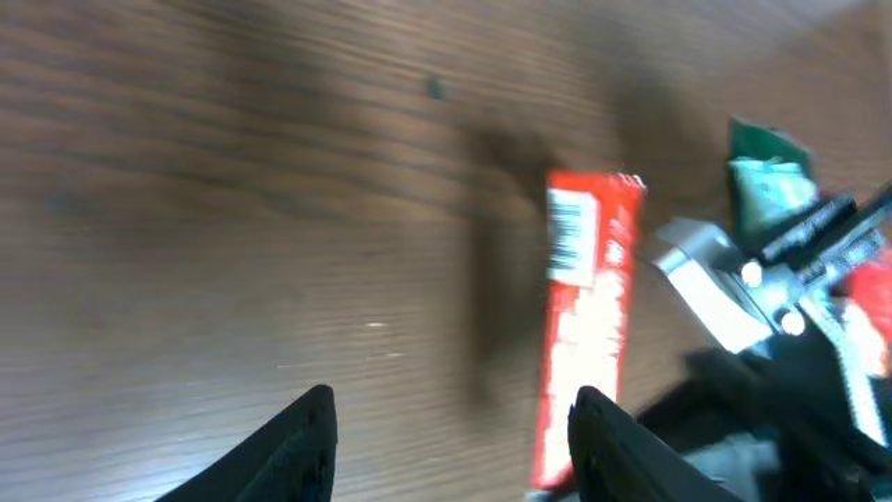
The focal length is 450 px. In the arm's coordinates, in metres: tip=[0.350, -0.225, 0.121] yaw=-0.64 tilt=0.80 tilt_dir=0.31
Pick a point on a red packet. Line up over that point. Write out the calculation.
Red packet: pixel (593, 197)
Where the gripper would land: (298, 366)
Error right in the picture ≈ 0.087 m
Error up in the picture ≈ 0.070 m
Picture right, in the arm's axes = (cos(yaw), sin(yaw)) = (cos(-0.64), sin(-0.64)) = (0.802, -0.597)
Picture up, in the arm's axes = (-sin(yaw), cos(yaw)) = (0.597, 0.802)
Move = error right × picture right + error up × picture up = 0.087 × (0.802, -0.597) + 0.070 × (0.597, 0.802) = (0.112, 0.004) m
Target = tip + move = (0.350, -0.225) + (0.112, 0.004) = (0.462, -0.221) m
Distance to move = √(0.112² + 0.004²) = 0.112 m
Lined up before moving (within 0.02 m)? 0.112 ≥ 0.02, so no
